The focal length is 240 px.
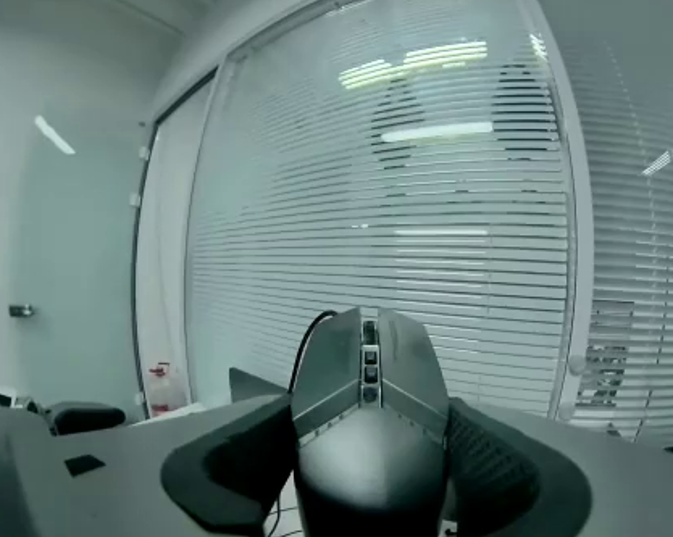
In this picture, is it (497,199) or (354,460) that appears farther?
(497,199)

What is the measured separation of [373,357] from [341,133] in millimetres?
638

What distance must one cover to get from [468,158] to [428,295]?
0.969 feet

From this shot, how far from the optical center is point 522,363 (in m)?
0.358

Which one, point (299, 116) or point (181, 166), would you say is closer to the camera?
point (299, 116)

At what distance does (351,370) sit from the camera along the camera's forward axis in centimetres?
9.7

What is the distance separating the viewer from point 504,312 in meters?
0.384

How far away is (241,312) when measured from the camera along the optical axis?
0.776 metres

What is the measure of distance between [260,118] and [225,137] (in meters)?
0.218

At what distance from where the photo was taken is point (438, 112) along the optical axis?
0.464m

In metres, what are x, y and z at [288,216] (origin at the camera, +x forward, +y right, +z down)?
(0.681, -0.137, -0.145)

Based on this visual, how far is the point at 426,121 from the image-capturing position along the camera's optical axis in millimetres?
478

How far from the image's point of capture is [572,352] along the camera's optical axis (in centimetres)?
30.6

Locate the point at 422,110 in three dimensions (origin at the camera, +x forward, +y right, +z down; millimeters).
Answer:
(484, 187, -366)

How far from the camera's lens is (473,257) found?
42.0 cm

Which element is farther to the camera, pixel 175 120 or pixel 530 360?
pixel 175 120

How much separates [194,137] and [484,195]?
1508 millimetres

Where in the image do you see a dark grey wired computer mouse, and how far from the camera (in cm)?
(368, 434), 8.2 cm
